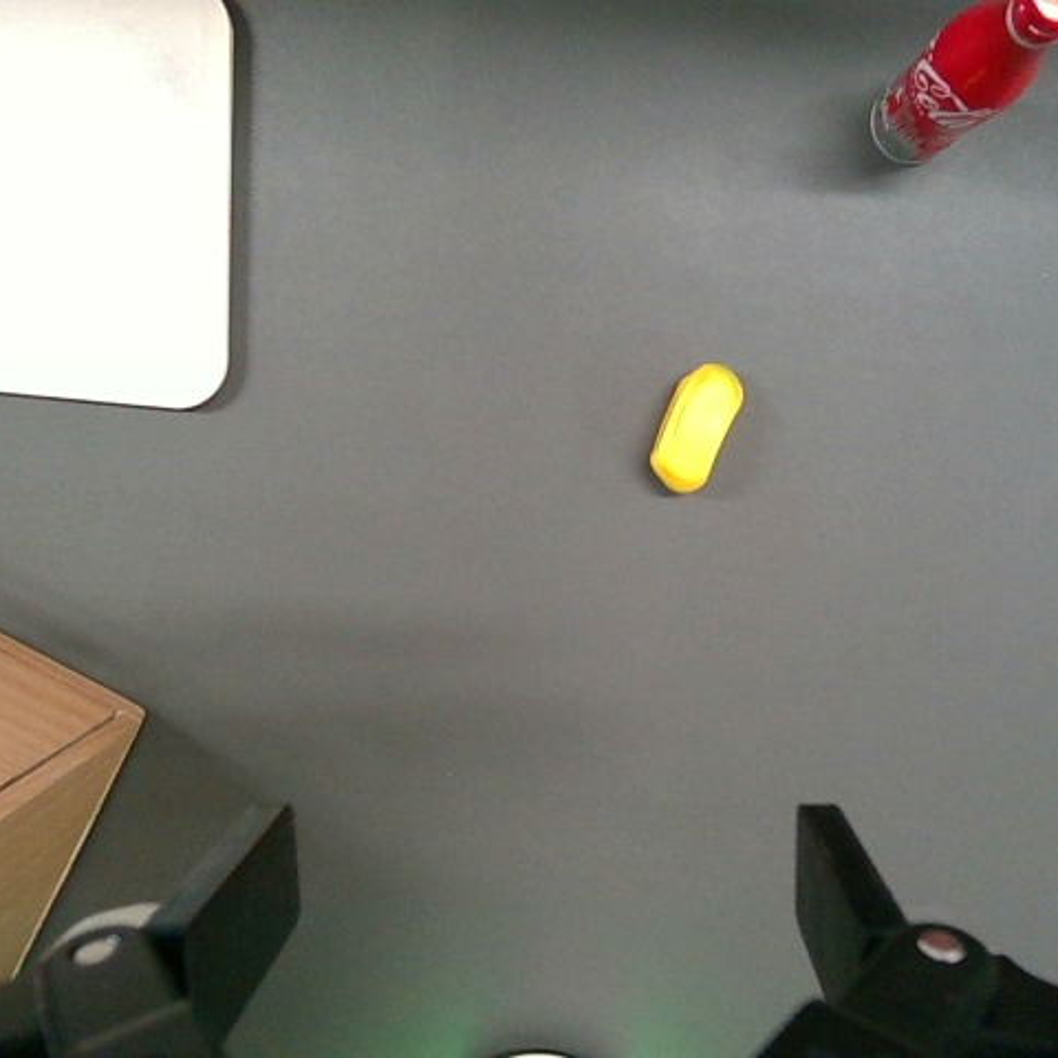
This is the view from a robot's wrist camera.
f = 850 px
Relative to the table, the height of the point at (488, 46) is 0 millimetres.
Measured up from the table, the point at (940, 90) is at 104 millimetres.
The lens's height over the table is 567 millimetres.
